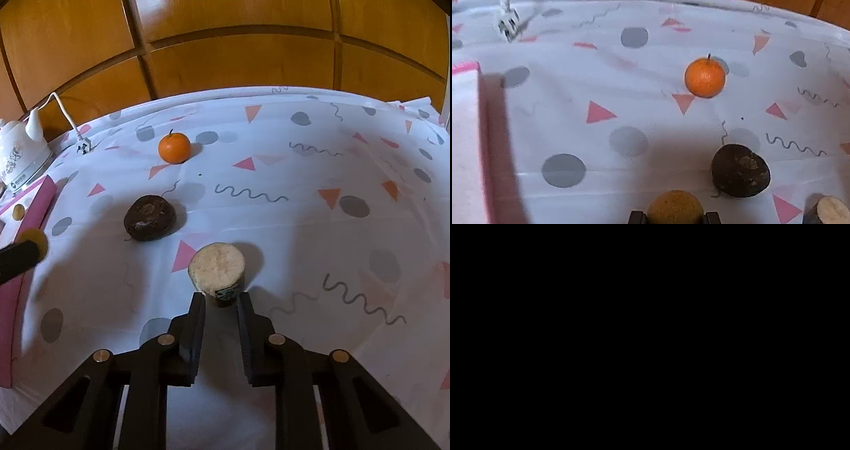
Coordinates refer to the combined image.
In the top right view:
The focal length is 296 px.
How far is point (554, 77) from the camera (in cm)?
25.3
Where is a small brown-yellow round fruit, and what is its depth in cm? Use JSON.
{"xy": [675, 218], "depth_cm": 11.6}
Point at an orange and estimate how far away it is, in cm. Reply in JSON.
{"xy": [705, 77], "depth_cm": 27.1}
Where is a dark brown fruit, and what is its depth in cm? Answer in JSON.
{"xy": [740, 170], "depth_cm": 20.4}
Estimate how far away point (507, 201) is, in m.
0.165
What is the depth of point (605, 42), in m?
0.301
